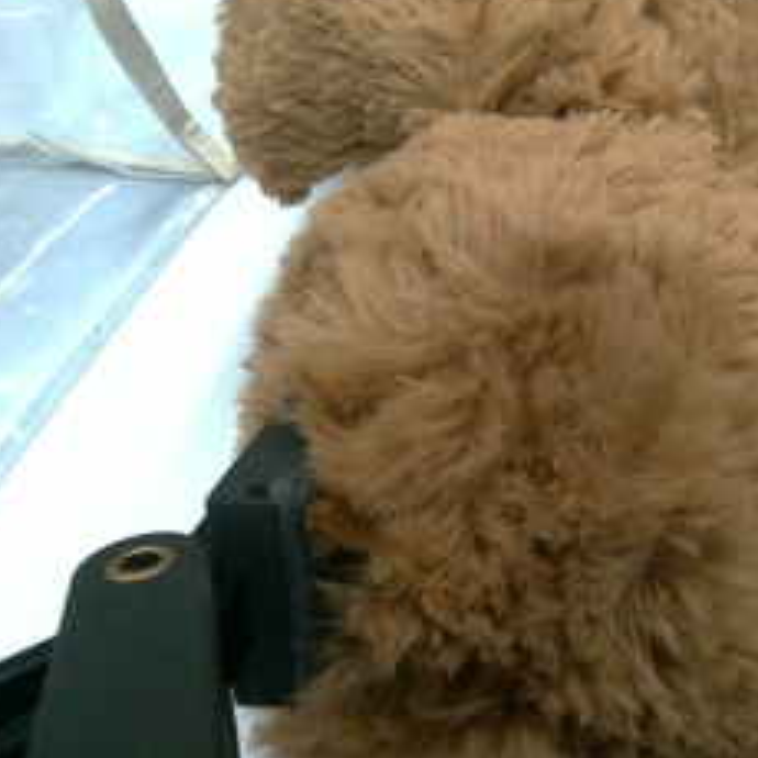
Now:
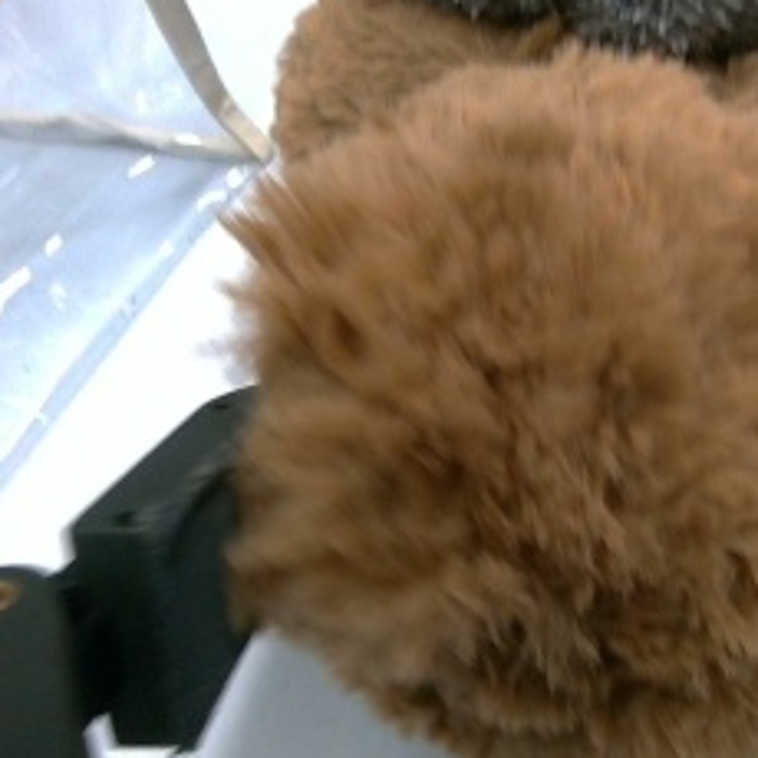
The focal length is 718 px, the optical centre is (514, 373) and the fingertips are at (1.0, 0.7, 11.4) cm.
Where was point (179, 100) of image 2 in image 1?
[139, 123]
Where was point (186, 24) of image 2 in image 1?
[141, 50]
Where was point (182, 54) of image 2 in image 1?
[139, 79]
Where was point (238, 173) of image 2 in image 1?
[205, 194]
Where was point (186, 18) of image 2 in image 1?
[140, 44]
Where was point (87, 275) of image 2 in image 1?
[53, 303]
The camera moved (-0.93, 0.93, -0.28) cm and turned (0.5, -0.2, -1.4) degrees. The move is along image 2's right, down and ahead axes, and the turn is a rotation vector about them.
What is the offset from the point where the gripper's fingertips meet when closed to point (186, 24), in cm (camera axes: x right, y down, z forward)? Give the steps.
Same point in image 1: (141, 50)
Lens distortion: small
With the camera's turn undone = (141, 50) rotated by (-0.5, 0.2, 1.4) degrees = (154, 49)
Parallax in x = 154 - 186 = -32 px
Pixels from centre = 154 - 514 = -360 px
Depth = (focal length · move right - pixels from centre · move ahead) / parallax = (718 · (-0.93) - (-360) · (-0.28)) / (-32) = (-667.74 - 100.8) / (-32) = -768.54 / (-32) = 24.0 cm
Right of the camera ≈ -11.1 cm
Down from the camera ≈ -11.8 cm
Offset = (right, down, depth) - fingertips = (-11.1, -11.8, 24.0) - (1.0, 0.7, 11.4) = (-12.1, -12.5, 12.6) cm
Between the fingers? no
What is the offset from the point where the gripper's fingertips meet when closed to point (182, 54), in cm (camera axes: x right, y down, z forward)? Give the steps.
Same point in image 1: (139, 79)
Lens distortion: small
With the camera's turn undone = (139, 79) rotated by (-0.5, 0.2, 1.4) degrees = (151, 78)
Parallax in x = 151 - 182 = -31 px
Pixels from centre = 151 - 514 = -363 px
Depth = (focal length · move right - pixels from centre · move ahead) / parallax = (718 · (-0.93) - (-363) · (-0.28)) / (-31) = (-667.74 - 101.64) / (-31) = -769.38 / (-31) = 24.8 cm
Right of the camera ≈ -11.6 cm
Down from the camera ≈ -11.1 cm
Offset = (right, down, depth) - fingertips = (-11.6, -11.1, 24.8) - (1.0, 0.7, 11.4) = (-12.6, -11.8, 13.4) cm
Between the fingers? no
